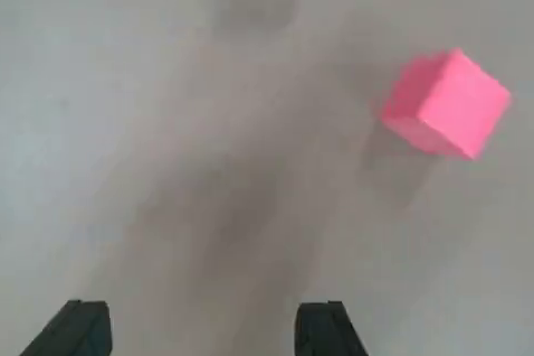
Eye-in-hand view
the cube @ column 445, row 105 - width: 83 mm
